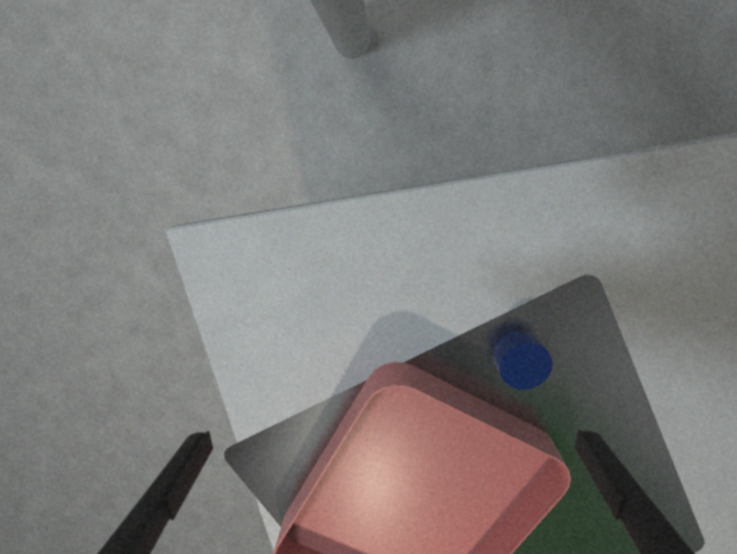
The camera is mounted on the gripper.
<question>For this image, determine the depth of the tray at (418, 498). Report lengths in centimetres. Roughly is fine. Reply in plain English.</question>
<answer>The camera sees the tray at (418, 498) at a depth of 44 cm.</answer>
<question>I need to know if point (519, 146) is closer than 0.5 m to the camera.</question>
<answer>no</answer>
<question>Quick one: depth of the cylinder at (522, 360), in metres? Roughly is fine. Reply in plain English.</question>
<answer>In this image, the depth of the cylinder at (522, 360) is roughly 0.36 m.</answer>
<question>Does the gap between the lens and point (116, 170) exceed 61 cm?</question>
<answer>yes</answer>
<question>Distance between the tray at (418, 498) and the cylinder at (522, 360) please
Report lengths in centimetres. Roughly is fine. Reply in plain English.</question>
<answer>In the real scene, the tray at (418, 498) and the cylinder at (522, 360) are separated by 21 cm, point to point.</answer>
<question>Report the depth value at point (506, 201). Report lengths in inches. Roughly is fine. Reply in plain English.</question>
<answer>Point (506, 201) lies at roughly 14 in from the camera.</answer>
